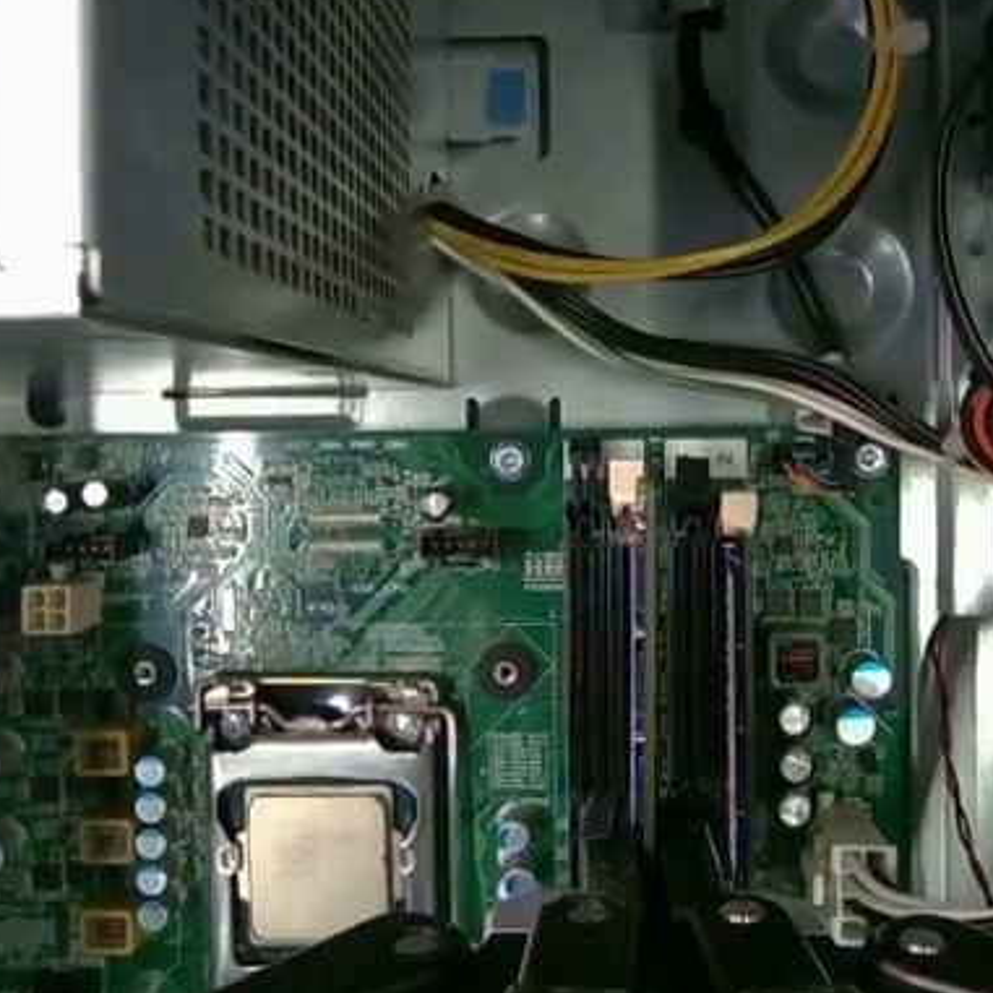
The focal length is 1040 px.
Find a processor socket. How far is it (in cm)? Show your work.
Location: (327, 853)
Edges: (211, 829), (458, 820)
Size in pixels = √((458 − 211)² + (829 − 820)²) = 247 px
Actual size ≈ 5.0 cm
Depth = focal length × actual size ÷ size in pixels = 1040 × 5.0 ÷ 247 = 21.1 cm
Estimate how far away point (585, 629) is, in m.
0.206
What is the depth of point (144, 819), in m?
0.206
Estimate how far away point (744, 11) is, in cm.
21.8
